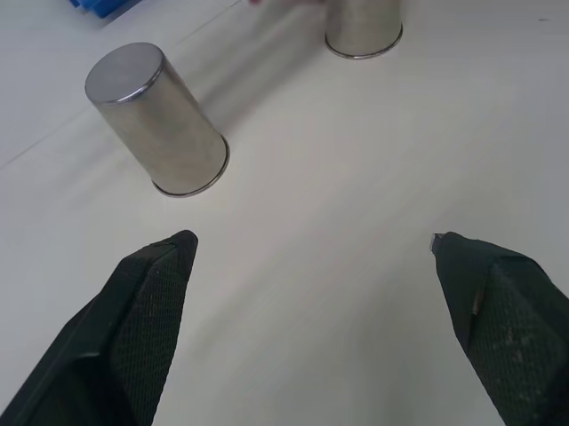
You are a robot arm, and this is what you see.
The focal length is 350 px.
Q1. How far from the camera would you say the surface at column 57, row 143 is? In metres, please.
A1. I'd estimate 0.310 metres.

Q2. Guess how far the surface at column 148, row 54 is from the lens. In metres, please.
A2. Somewhere near 0.190 metres.

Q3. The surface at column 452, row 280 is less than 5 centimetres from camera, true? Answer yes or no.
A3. no

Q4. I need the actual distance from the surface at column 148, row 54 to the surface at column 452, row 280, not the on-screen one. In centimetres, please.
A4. Around 18.8 centimetres.

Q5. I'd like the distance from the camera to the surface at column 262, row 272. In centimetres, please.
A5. Around 20.2 centimetres.

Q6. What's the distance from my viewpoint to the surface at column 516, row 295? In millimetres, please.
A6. The depth is 65 millimetres.

